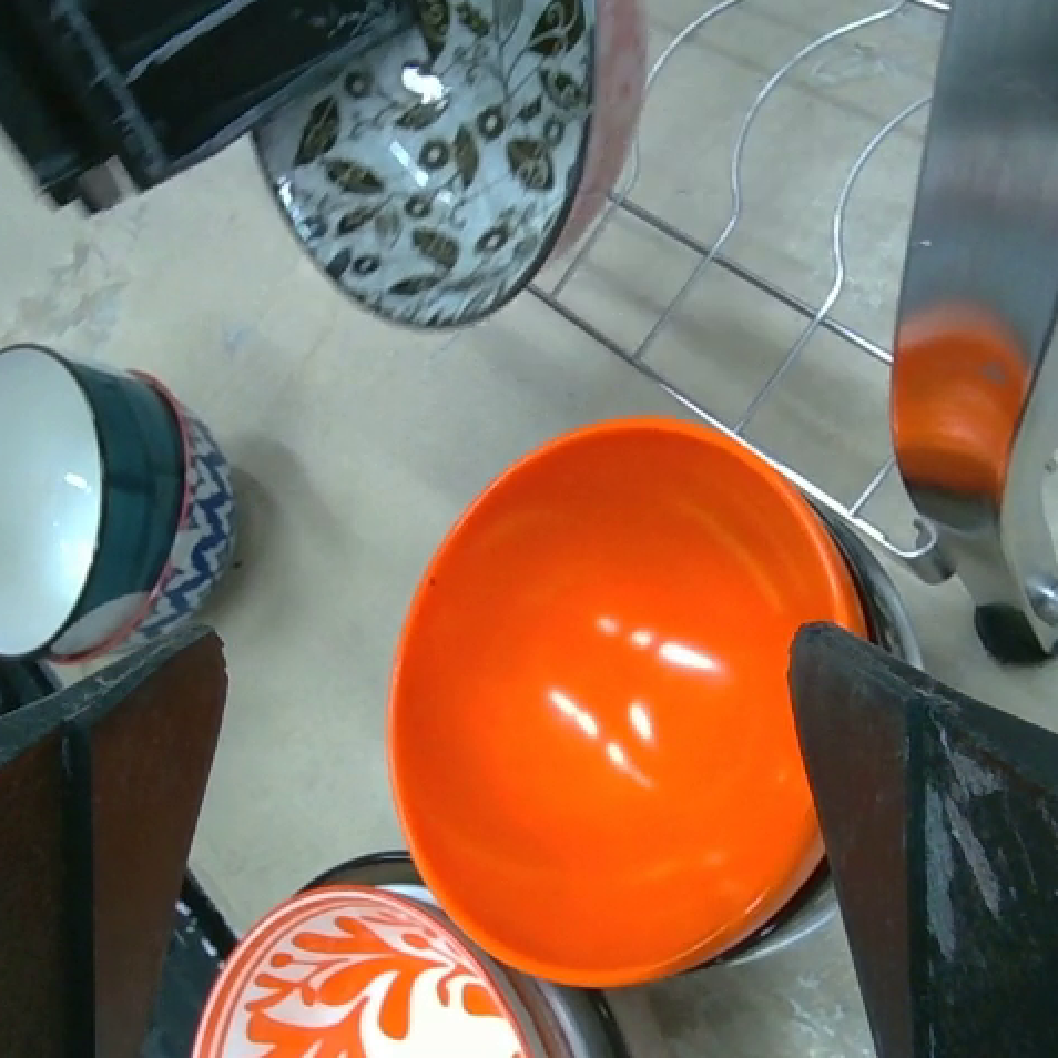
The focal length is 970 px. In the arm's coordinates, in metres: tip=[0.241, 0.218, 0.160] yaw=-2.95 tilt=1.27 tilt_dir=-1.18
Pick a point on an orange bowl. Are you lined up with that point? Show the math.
Orange bowl: at (624, 682)
Where the gripper would land if lowered vertically: (698, 699)
Gap right in the picture ≈ -0.019 m
Gap up in the picture ≈ 0.007 m
Picture right, in the arm's axes = (cos(yaw), sin(yaw)) = (cos(-2.95), sin(-2.95)) = (-0.982, -0.190)
Picture up, in the arm's axes = (-sin(yaw), cos(yaw)) = (0.190, -0.982)
Move = gap right × picture right + gap up × picture up = -0.019 × (-0.982, -0.190) + 0.007 × (0.190, -0.982) = (0.020, -0.003) m
Target = tip + move = (0.241, 0.218) + (0.020, -0.003) = (0.261, 0.215) m
Length of the move = √(0.020² + (-0.003)²) = 0.02022 m
Lined up (within 0.02 m)? 0.02022 ≥ 0.02, so no
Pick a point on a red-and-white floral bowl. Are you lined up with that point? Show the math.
Red-and-white floral bowl: at (355, 992)
Where the gripper would land if lowered vertically: (698, 699)
Gap right in the picture ≈ -0.116 m
Gap up in the picture ≈ -0.068 m
Picture right, in the arm's axes = (cos(yaw), sin(yaw)) = (cos(-2.95), sin(-2.95)) = (-0.982, -0.190)
Picture up, in the arm's axes = (-sin(yaw), cos(yaw)) = (0.190, -0.982)
Move = gap right × picture right + gap up × picture up = -0.116 × (-0.982, -0.190) + (-0.068) × (0.190, -0.982) = (0.101, 0.089) m
Target = tip + move = (0.241, 0.218) + (0.101, 0.089) = (0.342, 0.307) m
Length of the move = √(0.101² + 0.089²) = 0.135 m
Lined up (within 0.02 m)? 0.135 ≥ 0.02, so no
